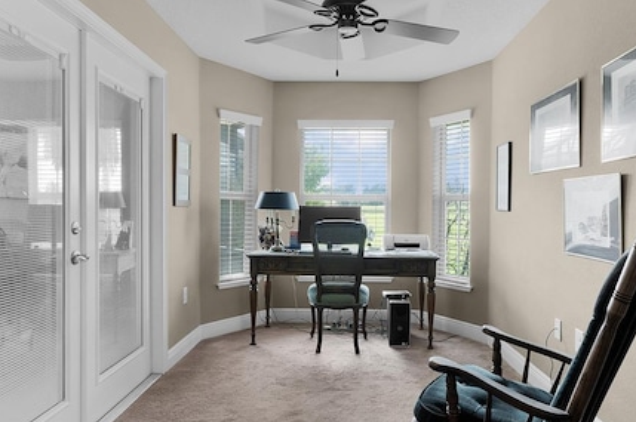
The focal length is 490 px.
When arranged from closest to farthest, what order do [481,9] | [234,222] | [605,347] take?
[605,347] → [481,9] → [234,222]

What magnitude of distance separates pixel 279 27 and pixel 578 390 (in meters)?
3.08

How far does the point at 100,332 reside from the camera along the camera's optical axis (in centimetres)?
274

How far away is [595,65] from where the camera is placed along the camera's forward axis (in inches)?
98.4

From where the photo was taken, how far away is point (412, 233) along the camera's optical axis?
512 centimetres

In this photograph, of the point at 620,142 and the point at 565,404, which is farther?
the point at 620,142

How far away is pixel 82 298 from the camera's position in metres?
2.49

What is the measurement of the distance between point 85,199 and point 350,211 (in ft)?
8.77

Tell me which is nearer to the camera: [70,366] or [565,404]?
[565,404]

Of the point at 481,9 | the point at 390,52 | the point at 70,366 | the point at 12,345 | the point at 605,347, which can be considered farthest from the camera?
the point at 390,52

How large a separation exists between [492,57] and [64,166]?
11.3 feet

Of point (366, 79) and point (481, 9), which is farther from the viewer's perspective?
point (366, 79)

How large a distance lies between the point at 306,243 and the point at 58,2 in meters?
2.99

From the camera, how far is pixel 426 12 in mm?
3356

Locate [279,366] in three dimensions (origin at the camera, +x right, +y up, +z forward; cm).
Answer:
(-28, -116, 362)

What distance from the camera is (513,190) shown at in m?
3.76

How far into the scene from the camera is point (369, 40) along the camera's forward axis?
3.97 metres

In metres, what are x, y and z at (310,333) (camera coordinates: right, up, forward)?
(-0.06, -1.14, 4.52)

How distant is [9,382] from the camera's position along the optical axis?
6.61ft

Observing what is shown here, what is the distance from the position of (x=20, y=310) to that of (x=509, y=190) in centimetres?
332

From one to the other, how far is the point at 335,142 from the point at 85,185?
10.1 ft

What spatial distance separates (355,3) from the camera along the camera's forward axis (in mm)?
2477

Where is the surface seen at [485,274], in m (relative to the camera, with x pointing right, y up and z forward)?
(1.53, -0.58, 4.37)
